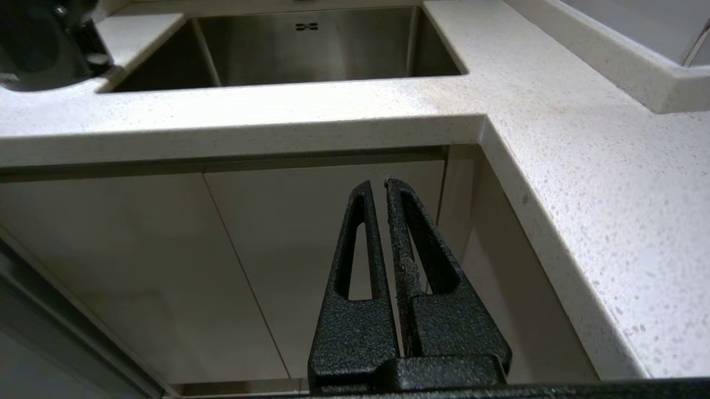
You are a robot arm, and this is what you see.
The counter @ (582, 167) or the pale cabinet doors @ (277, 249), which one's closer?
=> counter
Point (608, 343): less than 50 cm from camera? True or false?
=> True.
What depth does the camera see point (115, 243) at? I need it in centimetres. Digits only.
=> 54.5
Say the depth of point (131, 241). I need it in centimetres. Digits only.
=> 54.4
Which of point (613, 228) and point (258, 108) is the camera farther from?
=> point (258, 108)
